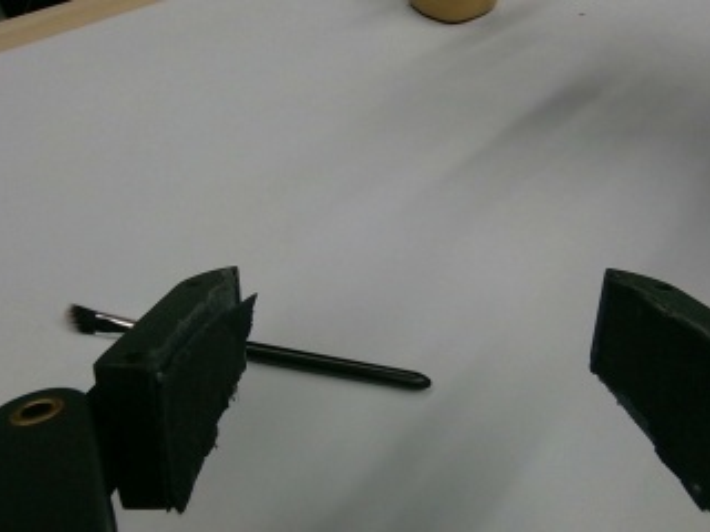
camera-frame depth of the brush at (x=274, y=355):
20.6 cm
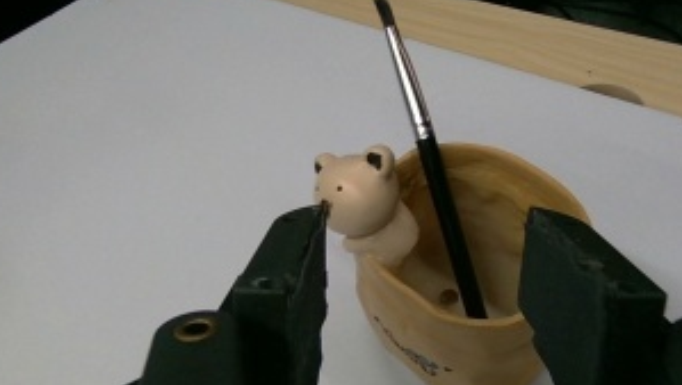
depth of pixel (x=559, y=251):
8.1 cm
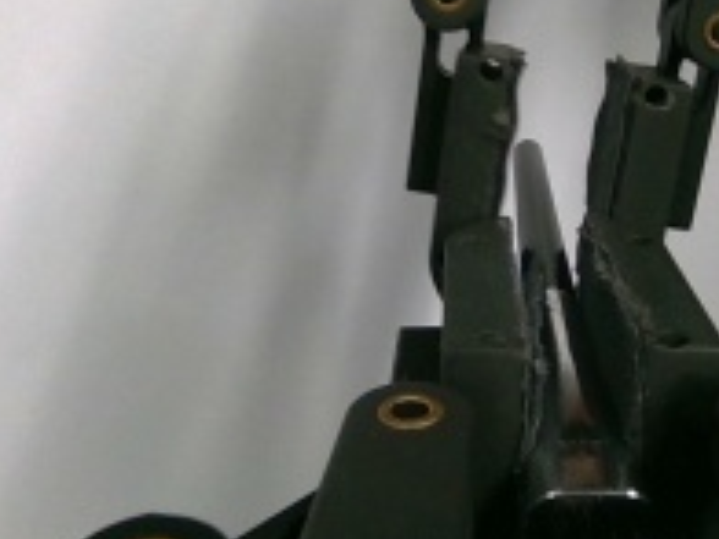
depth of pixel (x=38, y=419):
21.4 cm
